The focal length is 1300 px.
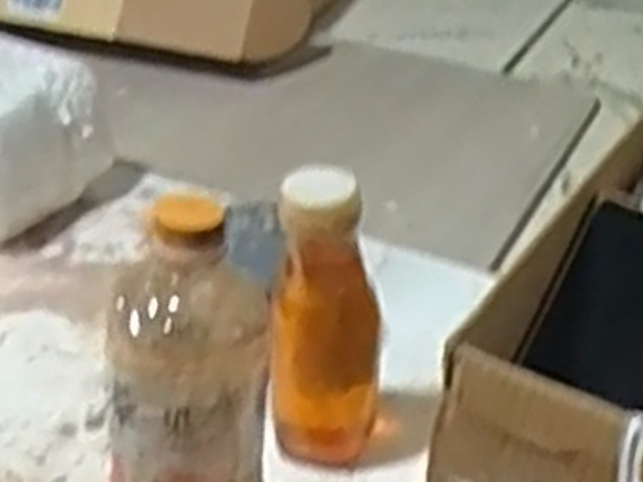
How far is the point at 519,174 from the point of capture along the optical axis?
1.027 metres

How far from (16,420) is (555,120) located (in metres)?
0.535

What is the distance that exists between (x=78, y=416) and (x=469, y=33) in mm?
639

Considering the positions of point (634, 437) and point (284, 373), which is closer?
point (634, 437)

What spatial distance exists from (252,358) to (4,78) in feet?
1.331

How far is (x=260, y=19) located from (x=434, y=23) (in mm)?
235

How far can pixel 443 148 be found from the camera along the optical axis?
41.36 inches

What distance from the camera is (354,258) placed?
25.64 inches

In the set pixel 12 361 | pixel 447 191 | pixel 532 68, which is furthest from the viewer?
pixel 532 68

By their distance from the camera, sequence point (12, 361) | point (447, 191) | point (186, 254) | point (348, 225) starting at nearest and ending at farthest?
point (186, 254), point (348, 225), point (12, 361), point (447, 191)

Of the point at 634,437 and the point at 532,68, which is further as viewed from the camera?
the point at 532,68

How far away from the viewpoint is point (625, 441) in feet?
1.803

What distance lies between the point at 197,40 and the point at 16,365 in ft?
1.413

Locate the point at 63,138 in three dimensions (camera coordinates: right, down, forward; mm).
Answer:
(-171, -67, 880)

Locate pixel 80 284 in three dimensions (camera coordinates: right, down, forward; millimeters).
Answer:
(-157, 29, 858)

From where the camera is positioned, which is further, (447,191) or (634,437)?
(447,191)

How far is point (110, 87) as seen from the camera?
3.705 ft

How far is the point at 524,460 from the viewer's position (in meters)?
0.591

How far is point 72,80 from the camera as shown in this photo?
2.901 feet

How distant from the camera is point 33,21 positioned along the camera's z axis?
3.777 ft

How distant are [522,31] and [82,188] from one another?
483mm

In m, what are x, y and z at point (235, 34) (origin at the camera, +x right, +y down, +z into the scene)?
(-0.072, -0.173, 1.113)

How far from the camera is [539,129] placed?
106.1 centimetres
